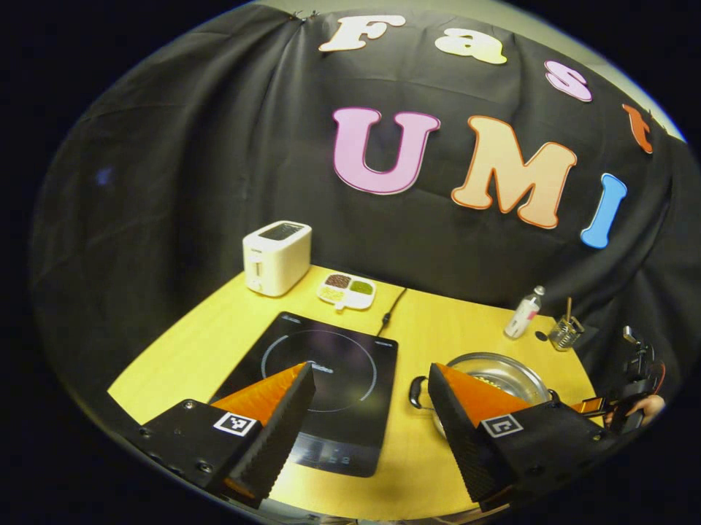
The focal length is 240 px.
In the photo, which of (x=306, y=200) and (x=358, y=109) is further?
(x=306, y=200)

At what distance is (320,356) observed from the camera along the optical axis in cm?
38.5

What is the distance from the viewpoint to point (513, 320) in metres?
0.52

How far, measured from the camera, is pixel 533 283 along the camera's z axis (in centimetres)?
59.6

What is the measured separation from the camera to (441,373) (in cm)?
12.4

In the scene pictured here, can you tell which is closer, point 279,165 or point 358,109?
point 358,109

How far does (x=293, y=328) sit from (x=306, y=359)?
0.09m

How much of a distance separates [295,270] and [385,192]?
36.0 cm

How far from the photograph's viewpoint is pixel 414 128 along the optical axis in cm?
52.1

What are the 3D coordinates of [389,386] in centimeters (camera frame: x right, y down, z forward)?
(6.1, 23.8, 33.9)

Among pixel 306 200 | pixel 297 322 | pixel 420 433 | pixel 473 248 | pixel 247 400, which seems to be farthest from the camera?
pixel 306 200

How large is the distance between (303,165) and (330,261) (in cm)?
37.4

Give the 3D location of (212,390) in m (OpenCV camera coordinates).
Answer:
(-0.254, 0.253, 0.301)

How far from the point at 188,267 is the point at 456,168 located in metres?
0.87

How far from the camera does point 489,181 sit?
506 mm

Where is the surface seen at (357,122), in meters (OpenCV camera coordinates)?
(0.009, -0.462, 0.566)

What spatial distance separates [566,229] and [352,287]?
0.71 m

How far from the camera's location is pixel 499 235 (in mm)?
571

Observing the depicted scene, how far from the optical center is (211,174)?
597mm

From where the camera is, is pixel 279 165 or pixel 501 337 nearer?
pixel 501 337

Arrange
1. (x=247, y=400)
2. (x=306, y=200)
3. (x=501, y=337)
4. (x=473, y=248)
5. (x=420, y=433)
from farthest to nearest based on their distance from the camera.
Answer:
1. (x=306, y=200)
2. (x=473, y=248)
3. (x=501, y=337)
4. (x=420, y=433)
5. (x=247, y=400)

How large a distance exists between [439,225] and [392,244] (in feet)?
0.52

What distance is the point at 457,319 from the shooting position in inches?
23.70
